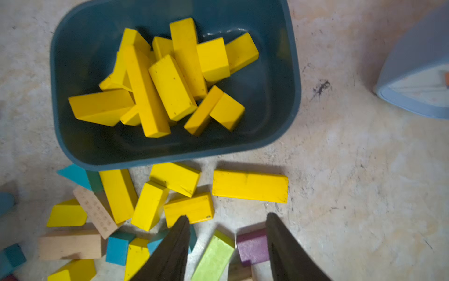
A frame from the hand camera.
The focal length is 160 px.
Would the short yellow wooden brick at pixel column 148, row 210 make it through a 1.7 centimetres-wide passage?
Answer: no
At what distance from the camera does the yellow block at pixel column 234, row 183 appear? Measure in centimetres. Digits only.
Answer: 19.3
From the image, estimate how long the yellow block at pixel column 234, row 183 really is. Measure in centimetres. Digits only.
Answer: 9.0
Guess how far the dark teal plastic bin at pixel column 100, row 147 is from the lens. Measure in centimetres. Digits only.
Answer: 18.6
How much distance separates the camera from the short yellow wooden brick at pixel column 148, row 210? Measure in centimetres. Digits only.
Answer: 19.0
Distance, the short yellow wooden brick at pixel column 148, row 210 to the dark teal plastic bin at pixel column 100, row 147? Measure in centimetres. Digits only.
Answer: 9.0
